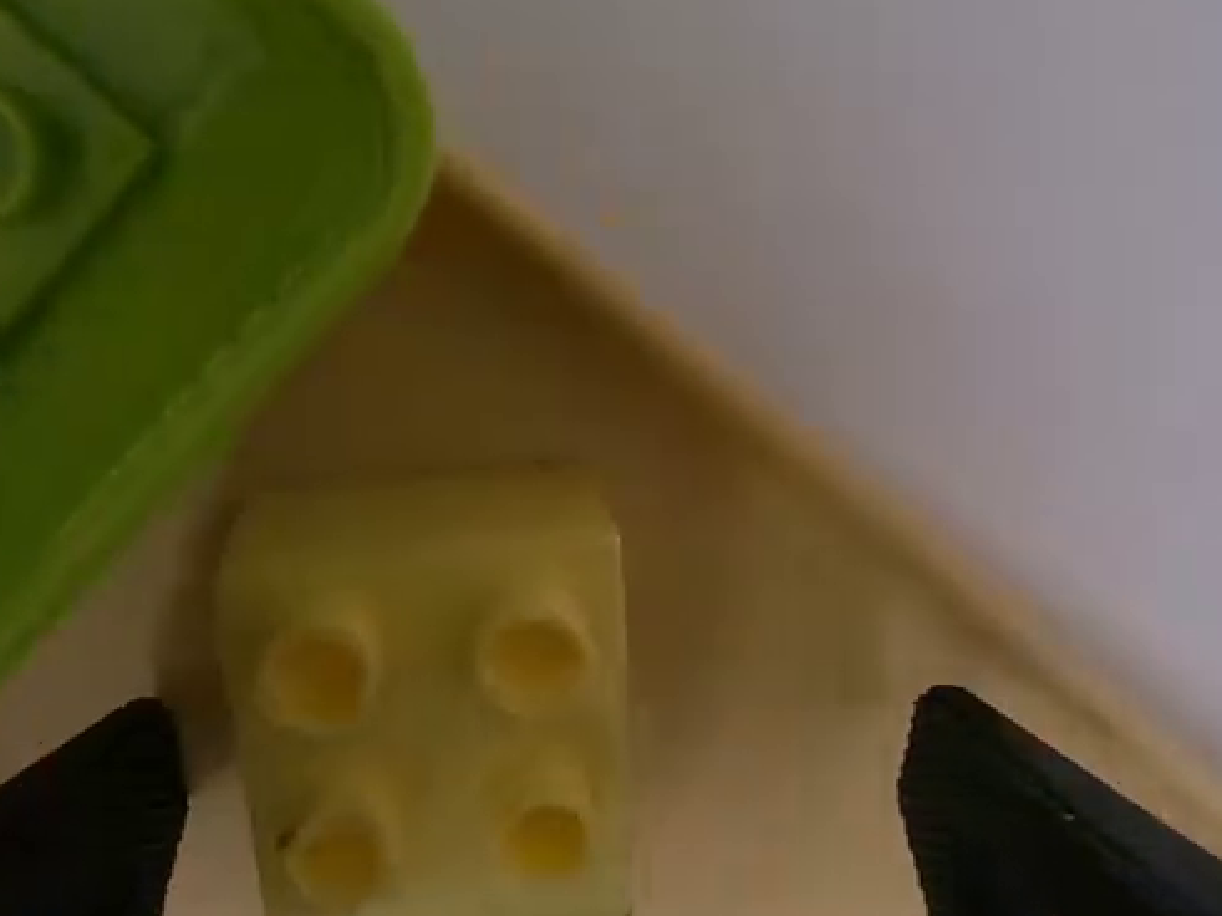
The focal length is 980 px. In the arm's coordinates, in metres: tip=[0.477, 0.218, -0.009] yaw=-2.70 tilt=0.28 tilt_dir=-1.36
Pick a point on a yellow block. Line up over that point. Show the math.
Yellow block: at (434, 713)
Where the gripper would land: (546, 747)
Gap right in the image ≈ -0.010 m
Gap up in the image ≈ 0.011 m
Image right, in the arm's axes = (cos(yaw), sin(yaw)) = (cos(-2.70), sin(-2.70)) = (-0.904, -0.427)
Image up, in the arm's axes = (-sin(yaw), cos(yaw)) = (0.427, -0.904)
Move = gap right · image right + gap up · image up = -0.010 · (-0.904, -0.427) + 0.011 · (0.427, -0.904) = (0.014, -0.006) m
New position = tip + move = (0.477, 0.218) + (0.014, -0.006) = (0.491, 0.212) m
Length of the move = √(0.014² + (-0.006)²) = 0.015 m
Lined up to begin with (within 0.02 m)? 0.015 < 0.02, so yes
